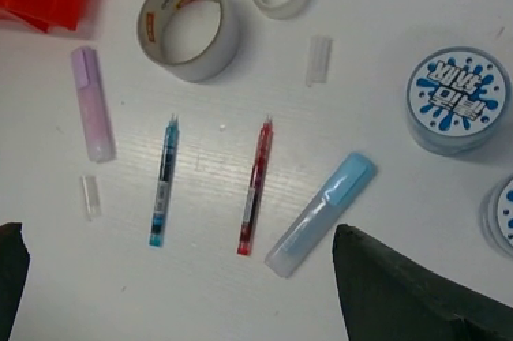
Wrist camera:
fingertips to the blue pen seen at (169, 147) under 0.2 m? nope
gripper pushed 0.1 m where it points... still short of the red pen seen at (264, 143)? yep
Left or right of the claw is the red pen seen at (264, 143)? right
